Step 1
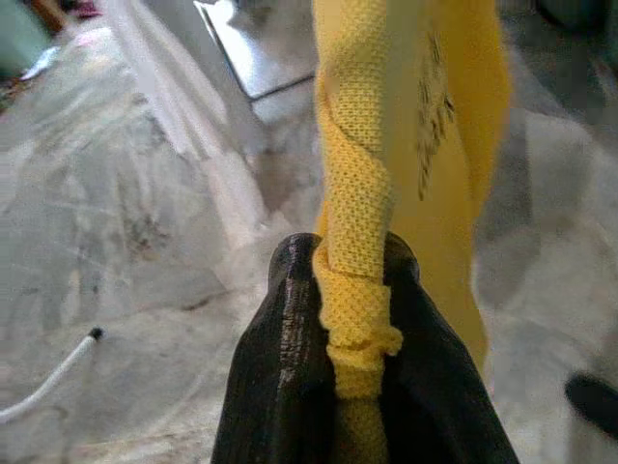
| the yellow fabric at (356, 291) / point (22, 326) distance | 1371 millimetres. |
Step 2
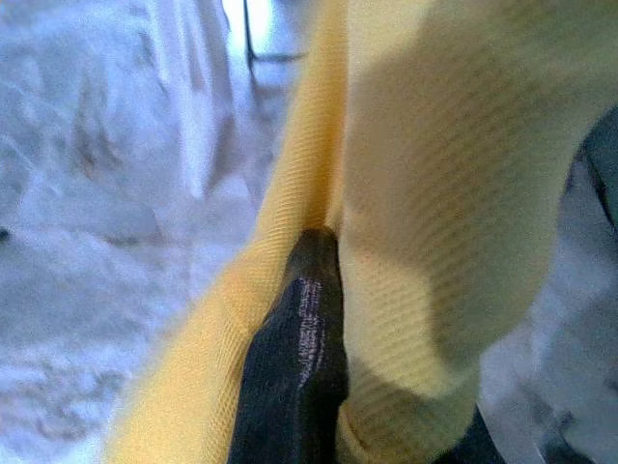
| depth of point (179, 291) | 840 millimetres. |
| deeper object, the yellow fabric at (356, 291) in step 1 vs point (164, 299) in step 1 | Point (164, 299) in step 1. |
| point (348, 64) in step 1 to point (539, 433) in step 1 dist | 789 millimetres. |
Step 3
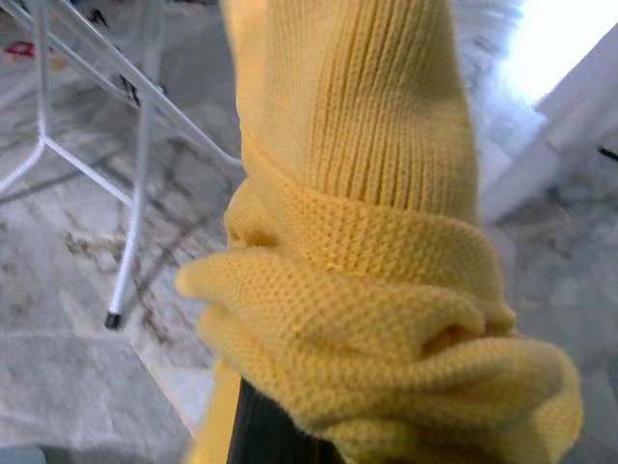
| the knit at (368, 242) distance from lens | 56 millimetres. |
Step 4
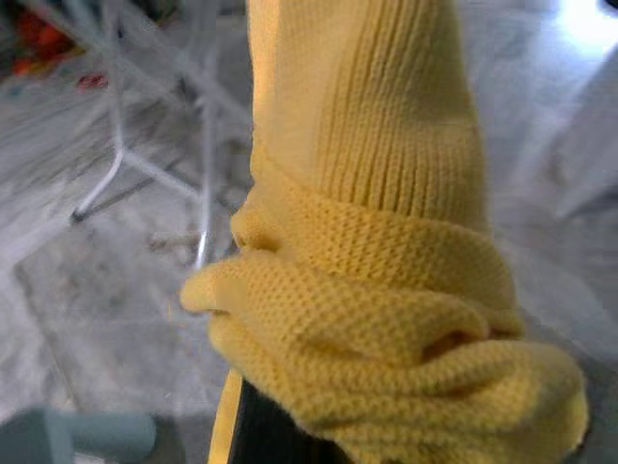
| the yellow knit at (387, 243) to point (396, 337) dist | 15 millimetres. |
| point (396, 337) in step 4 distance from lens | 60 millimetres. |
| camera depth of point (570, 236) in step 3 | 957 millimetres. |
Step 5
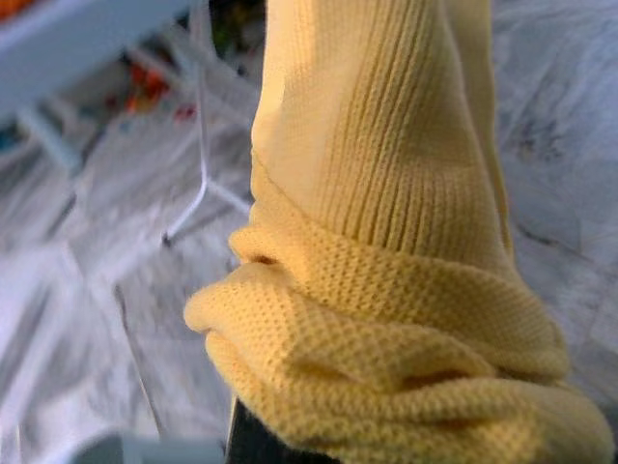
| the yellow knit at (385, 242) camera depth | 59 millimetres. |
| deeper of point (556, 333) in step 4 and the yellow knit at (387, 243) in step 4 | Point (556, 333) in step 4. |
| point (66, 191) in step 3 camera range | 962 millimetres. |
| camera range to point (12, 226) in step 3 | 900 millimetres. |
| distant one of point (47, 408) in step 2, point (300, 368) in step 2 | Point (47, 408) in step 2. |
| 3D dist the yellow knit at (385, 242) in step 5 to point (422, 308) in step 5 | 14 millimetres. |
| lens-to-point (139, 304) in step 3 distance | 807 millimetres. |
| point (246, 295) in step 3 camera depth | 62 millimetres. |
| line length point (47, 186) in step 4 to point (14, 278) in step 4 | 315 millimetres. |
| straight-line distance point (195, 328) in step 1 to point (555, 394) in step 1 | 756 millimetres. |
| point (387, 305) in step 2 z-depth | 56 millimetres. |
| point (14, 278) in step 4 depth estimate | 976 millimetres. |
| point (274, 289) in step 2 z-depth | 92 millimetres. |
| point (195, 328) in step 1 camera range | 937 millimetres. |
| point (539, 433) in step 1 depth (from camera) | 651 millimetres. |
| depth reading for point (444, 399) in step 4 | 64 millimetres. |
